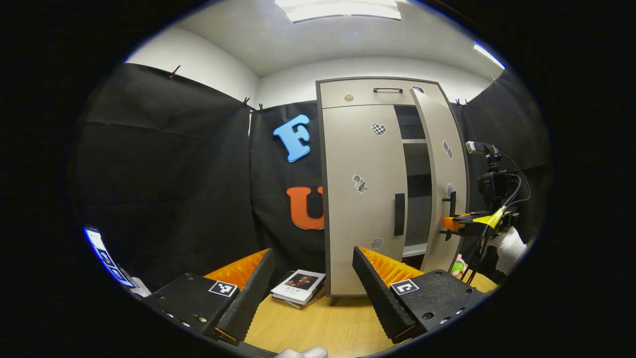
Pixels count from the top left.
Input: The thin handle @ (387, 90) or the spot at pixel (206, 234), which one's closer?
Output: the thin handle @ (387, 90)
